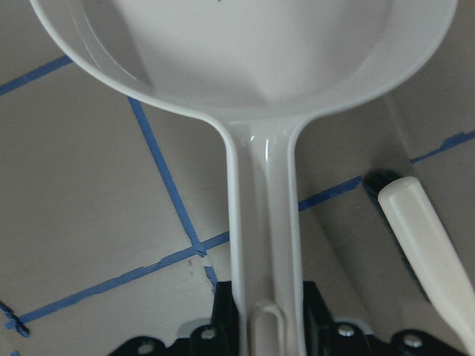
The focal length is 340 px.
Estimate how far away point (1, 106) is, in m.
0.344
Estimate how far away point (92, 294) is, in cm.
35.8
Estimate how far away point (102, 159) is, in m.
0.346
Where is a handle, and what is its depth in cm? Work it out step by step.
Pixel: (266, 263)
Endpoints: (230, 239), (299, 237)
Span in pixels = √((299 - 230)² + (239 - 237)²) = 69 px
Physical span ≈ 2.9 cm
Depth = focal length × physical span / span in pixels = 340 × 2.9 / 69 = 14.3 cm
